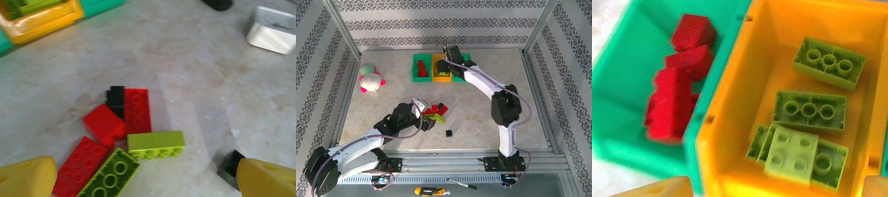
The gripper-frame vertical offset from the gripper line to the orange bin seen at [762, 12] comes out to 1.3 inches up.
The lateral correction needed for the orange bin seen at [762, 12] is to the left.
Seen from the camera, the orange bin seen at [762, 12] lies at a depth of 8.9 inches.
